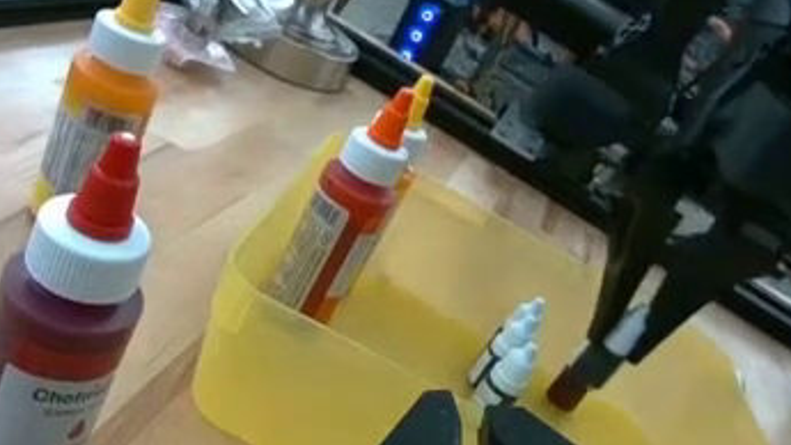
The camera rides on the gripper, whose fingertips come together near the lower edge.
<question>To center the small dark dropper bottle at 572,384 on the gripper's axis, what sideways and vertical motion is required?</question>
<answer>7.6 cm to the right, 12.4 cm down</answer>
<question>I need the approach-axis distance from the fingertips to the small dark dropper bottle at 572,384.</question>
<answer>about 26.4 cm</answer>
